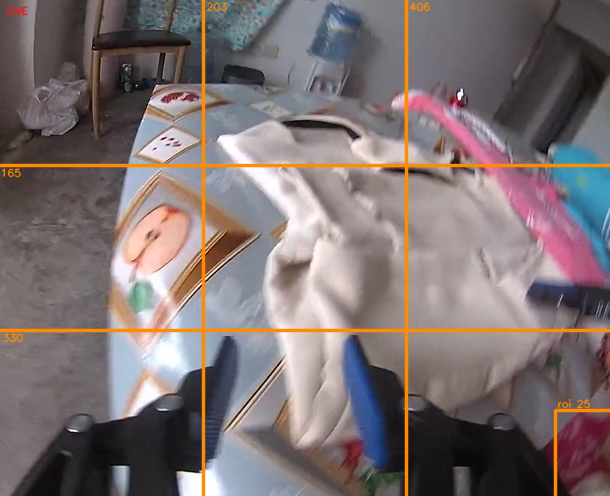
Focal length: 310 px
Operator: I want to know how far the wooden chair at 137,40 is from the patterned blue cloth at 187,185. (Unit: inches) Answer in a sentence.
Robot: The vector from the wooden chair at 137,40 to the patterned blue cloth at 187,185 has a length of 44.4 in.
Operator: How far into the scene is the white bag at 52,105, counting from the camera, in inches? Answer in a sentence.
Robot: The distance between the lens and the white bag at 52,105 is 35.7 in.
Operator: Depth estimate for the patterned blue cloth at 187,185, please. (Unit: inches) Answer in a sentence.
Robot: The patterned blue cloth at 187,185 is at a depth of 10.9 in.
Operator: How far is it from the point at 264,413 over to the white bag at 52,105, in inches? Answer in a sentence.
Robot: As the crow flies, the point at 264,413 to the white bag at 52,105 is 59.6 in.
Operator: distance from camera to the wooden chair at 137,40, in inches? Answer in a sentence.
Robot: The wooden chair at 137,40 lies at roughly 34.9 in from the camera.
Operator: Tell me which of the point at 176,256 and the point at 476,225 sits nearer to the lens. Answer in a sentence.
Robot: Of the point at 176,256 and the point at 476,225, the one in front from the camera's view is the point at 176,256.
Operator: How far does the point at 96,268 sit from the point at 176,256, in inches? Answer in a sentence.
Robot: The direct distance between the point at 176,256 and the point at 96,268 works out to 24.9 in.
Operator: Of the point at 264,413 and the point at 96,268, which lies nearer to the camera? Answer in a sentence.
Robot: In the comparison between the point at 264,413 and the point at 96,268, the closer to the camera is the point at 264,413.
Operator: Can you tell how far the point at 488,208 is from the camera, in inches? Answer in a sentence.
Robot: The picture puts the point at 488,208 at a depth of 18.4 in.
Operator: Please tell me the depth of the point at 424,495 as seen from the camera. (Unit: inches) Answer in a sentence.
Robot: The point at 424,495 lies at roughly 1.7 in from the camera.
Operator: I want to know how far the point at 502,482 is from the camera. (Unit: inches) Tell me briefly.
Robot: The depth of the point at 502,482 is 1.7 in.
